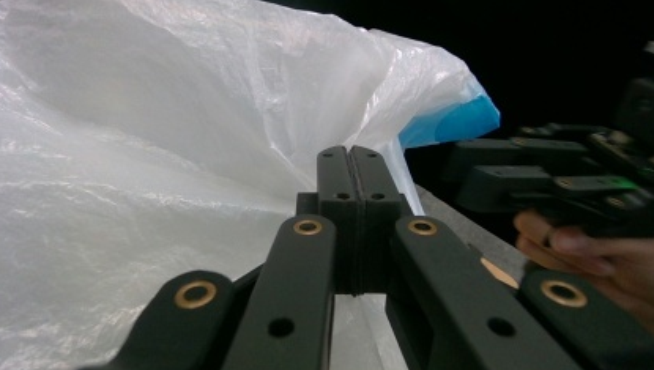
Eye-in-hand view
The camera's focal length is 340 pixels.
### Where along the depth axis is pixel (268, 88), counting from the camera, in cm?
13.5 cm

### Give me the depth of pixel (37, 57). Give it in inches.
5.8 in

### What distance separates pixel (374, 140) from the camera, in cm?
10.9 cm

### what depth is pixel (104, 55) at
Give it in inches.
5.7 in

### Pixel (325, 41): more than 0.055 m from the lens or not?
Yes

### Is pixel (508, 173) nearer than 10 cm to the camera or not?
No

